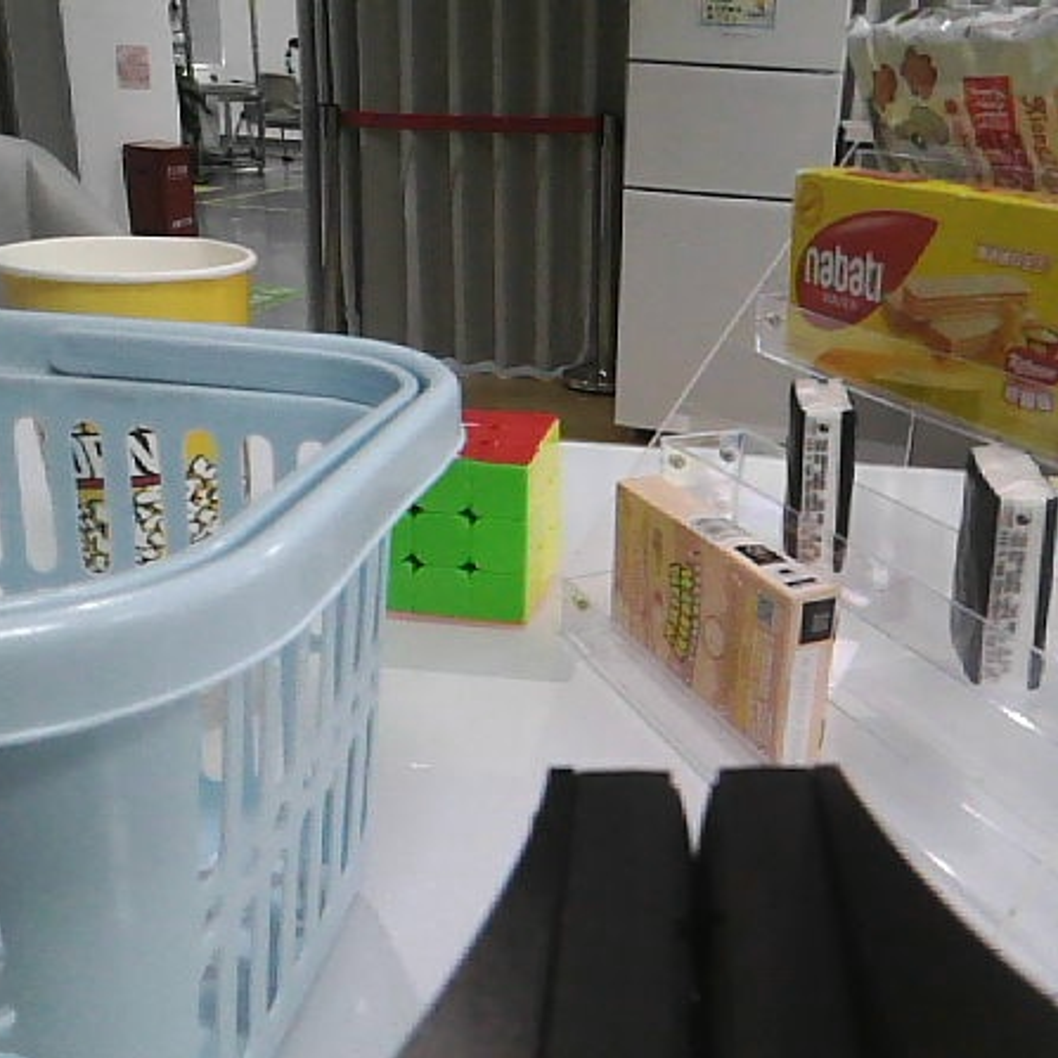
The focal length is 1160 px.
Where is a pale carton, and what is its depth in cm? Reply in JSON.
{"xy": [720, 609], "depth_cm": 50.3}
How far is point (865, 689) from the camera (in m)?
0.550
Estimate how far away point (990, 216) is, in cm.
45.9
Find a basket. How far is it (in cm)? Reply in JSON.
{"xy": [185, 640], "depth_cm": 19.9}
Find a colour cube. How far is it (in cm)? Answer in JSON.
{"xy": [472, 514], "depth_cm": 58.8}
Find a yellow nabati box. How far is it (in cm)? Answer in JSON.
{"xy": [978, 297], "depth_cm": 47.1}
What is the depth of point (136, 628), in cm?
19.3
